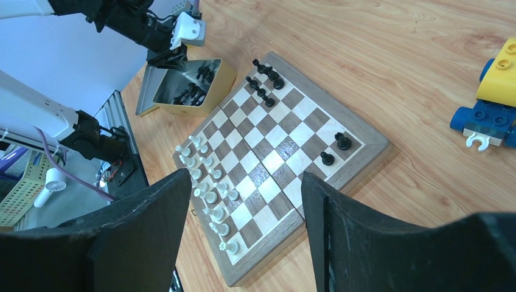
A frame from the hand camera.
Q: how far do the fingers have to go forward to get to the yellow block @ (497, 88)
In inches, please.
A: 4.0in.
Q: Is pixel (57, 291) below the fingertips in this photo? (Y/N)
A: Y.
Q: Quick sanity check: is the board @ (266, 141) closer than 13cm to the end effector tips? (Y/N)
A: N.
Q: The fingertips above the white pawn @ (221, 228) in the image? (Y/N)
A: Y.
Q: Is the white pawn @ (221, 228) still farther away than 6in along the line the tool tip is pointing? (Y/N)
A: N.
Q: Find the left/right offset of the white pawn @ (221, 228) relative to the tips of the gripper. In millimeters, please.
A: 45mm left.
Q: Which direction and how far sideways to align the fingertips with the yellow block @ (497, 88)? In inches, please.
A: 8.5in right.
